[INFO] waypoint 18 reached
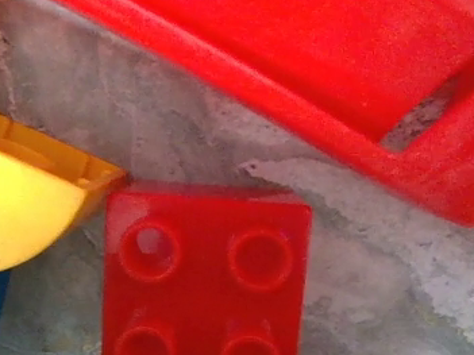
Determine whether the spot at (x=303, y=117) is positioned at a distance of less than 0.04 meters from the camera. nope
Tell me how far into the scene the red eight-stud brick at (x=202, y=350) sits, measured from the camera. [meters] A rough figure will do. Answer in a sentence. Seen from the camera, the red eight-stud brick at (x=202, y=350) lies at a depth of 0.08 meters.
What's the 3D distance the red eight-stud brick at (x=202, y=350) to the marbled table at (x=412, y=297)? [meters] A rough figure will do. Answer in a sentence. The 3D distance between the red eight-stud brick at (x=202, y=350) and the marbled table at (x=412, y=297) comes to 0.04 meters.
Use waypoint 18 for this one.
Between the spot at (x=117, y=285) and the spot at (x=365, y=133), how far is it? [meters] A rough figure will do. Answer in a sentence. The distance separating the spot at (x=365, y=133) and the spot at (x=117, y=285) is roughly 0.04 meters.
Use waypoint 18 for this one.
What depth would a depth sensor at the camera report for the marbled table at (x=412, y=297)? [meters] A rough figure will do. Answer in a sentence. The camera is separated from the marbled table at (x=412, y=297) by 0.10 meters.
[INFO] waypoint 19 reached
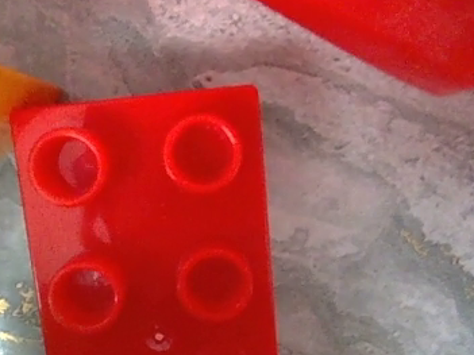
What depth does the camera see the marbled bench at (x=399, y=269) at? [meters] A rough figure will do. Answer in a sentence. The range from the camera to the marbled bench at (x=399, y=269) is 0.09 meters.
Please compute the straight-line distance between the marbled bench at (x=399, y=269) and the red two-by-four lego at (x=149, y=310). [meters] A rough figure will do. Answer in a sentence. The 3D distance between the marbled bench at (x=399, y=269) and the red two-by-four lego at (x=149, y=310) comes to 0.05 meters.
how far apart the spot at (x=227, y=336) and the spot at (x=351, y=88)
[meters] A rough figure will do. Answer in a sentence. The spot at (x=351, y=88) lies at a distance from the spot at (x=227, y=336) of about 0.04 meters.
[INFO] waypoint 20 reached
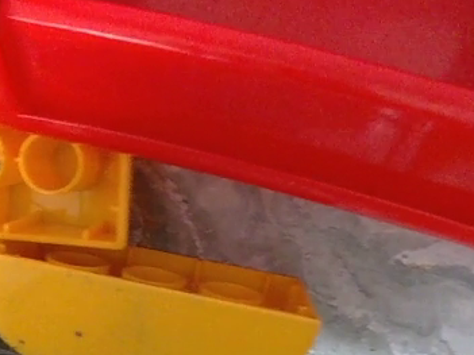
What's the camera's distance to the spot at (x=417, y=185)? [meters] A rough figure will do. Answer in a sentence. The scene depth at the spot at (x=417, y=185) is 0.08 meters.
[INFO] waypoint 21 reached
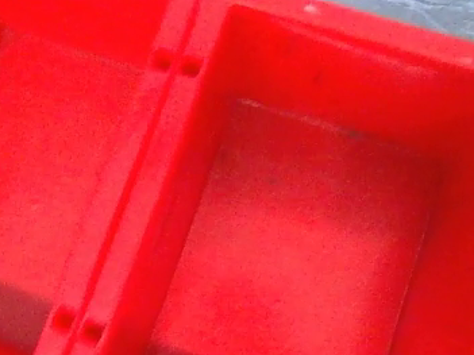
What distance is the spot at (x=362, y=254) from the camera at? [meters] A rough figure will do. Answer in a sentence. The spot at (x=362, y=254) appears at a camera distance of 0.23 meters.
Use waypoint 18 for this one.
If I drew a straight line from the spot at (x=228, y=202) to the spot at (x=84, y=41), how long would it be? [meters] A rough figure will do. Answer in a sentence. Going straight from the spot at (x=228, y=202) to the spot at (x=84, y=41) covers 0.04 meters.
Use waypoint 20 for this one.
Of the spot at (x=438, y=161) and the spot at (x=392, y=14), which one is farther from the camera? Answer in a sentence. Of the spot at (x=392, y=14) and the spot at (x=438, y=161), the one with the larger depth is the spot at (x=392, y=14).
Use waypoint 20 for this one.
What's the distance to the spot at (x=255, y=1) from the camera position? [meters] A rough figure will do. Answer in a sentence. The spot at (x=255, y=1) has a depth from the camera of 0.12 meters.
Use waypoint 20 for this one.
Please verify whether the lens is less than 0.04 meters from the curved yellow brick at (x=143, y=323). nope
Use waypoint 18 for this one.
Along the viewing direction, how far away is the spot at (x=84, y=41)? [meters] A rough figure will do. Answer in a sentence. Along the camera's viewing axis, the spot at (x=84, y=41) is 0.10 meters out.
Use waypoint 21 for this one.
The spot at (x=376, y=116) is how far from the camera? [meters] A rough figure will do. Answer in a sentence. Looking through the camera, the spot at (x=376, y=116) is about 0.22 meters away.
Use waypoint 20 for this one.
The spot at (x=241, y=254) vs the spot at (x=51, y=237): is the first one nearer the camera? nope
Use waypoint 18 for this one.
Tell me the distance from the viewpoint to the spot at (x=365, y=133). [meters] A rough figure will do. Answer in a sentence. The distance from the camera to the spot at (x=365, y=133) is 0.06 meters.
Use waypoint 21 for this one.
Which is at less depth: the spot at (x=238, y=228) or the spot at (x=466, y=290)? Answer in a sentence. Comparing the spot at (x=238, y=228) with the spot at (x=466, y=290), the nearer to the camera is the spot at (x=466, y=290).
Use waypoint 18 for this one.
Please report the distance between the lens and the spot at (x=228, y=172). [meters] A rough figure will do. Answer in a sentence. By my estimate, the spot at (x=228, y=172) is 0.10 meters from the camera.
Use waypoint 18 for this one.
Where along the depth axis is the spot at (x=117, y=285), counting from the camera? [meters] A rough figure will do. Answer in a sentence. The spot at (x=117, y=285) has a depth from the camera of 0.08 meters.
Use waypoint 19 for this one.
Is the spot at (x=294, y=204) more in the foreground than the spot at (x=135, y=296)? nope
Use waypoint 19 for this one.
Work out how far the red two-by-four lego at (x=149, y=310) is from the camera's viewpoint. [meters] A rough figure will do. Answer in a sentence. The distance between the camera and the red two-by-four lego at (x=149, y=310) comes out to 0.07 meters.
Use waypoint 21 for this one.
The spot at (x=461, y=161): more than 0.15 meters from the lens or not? yep
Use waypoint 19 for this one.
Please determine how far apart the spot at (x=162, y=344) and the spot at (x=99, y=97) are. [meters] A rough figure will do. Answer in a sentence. distance from the spot at (x=162, y=344) to the spot at (x=99, y=97) is roughly 0.04 meters
